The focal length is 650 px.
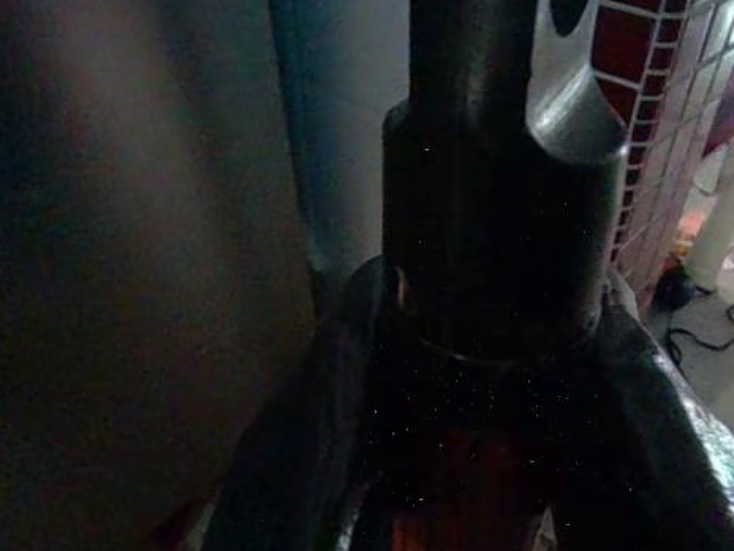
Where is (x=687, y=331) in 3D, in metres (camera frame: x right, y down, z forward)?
(0.550, 0.097, 1.066)

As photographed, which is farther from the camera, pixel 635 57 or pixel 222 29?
pixel 222 29

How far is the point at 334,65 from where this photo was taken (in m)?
0.724

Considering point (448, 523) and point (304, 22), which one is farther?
point (304, 22)

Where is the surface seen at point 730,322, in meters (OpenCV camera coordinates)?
(0.634, 0.082, 1.076)

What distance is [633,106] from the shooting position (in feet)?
1.485

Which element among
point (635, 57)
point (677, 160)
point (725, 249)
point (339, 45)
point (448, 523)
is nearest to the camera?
point (448, 523)

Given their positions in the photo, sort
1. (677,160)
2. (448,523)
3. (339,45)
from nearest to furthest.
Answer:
(448,523) → (677,160) → (339,45)

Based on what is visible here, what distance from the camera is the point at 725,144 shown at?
0.797 meters

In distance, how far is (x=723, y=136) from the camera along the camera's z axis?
785mm

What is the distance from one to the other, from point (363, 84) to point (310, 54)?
0.089 metres

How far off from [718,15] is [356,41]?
0.354 meters

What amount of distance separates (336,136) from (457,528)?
0.740 m

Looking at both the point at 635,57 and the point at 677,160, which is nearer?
the point at 635,57

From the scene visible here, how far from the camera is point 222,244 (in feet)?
2.232

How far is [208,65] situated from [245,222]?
0.171 meters

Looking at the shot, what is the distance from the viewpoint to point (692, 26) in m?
0.431

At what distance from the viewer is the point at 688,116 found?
1.702 ft

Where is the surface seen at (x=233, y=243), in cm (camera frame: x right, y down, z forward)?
(-14.0, -3.4, 69.0)

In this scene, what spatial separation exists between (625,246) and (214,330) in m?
0.442

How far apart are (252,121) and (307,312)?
0.891ft

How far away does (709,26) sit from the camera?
0.459 metres

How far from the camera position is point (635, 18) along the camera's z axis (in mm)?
424
